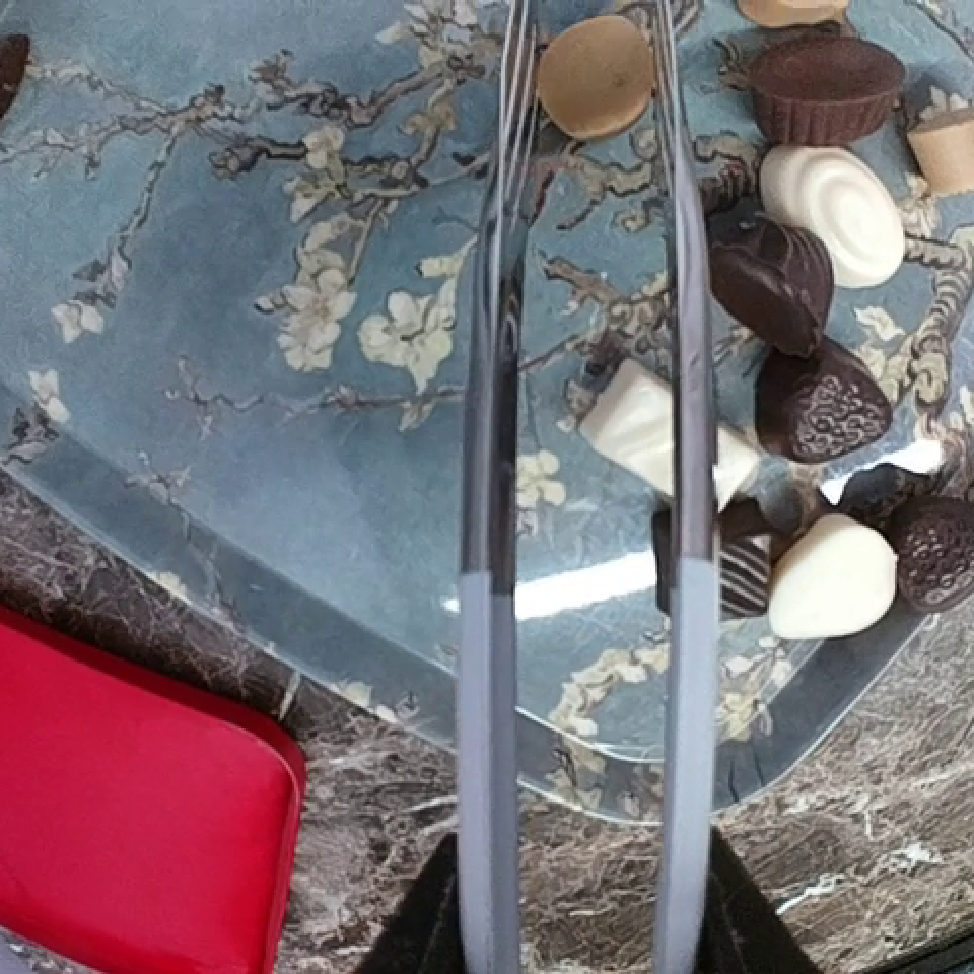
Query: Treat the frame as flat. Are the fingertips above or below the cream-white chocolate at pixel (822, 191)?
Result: Below
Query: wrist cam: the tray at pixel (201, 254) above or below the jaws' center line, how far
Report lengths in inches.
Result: up: 3.1
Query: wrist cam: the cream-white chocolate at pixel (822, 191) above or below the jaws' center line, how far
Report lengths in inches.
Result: up: 3.6
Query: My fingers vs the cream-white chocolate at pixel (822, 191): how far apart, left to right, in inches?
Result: right: 2.0
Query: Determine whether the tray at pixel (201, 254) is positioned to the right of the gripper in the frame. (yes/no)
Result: No
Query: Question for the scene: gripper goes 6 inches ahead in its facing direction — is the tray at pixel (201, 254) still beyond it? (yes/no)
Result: No
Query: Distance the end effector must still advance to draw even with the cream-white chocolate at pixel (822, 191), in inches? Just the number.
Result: 3.2
